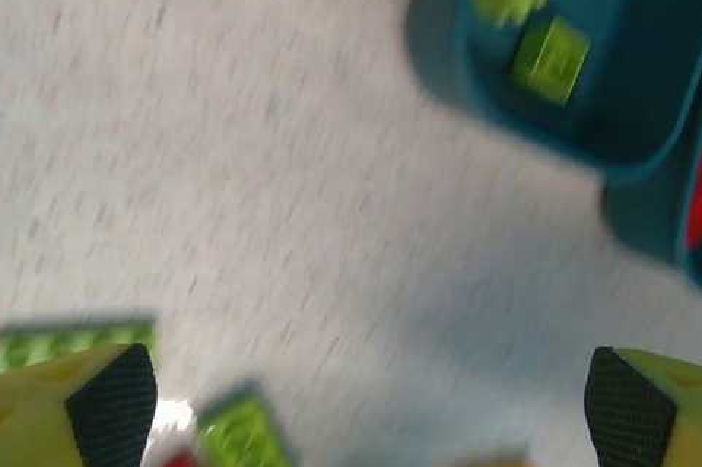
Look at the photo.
Prompt: If a finger tracing straight across the picture must touch the small green cube near x=552, y=51 before the small green brick near x=247, y=460, does it start from the left or right? Format: JSON
Response: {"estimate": "right"}

Prompt: If someone slid the small green cube near x=552, y=51 farther out on the gripper's same side, would it move left or right as seen by the camera? Format: JSON
Response: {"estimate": "right"}

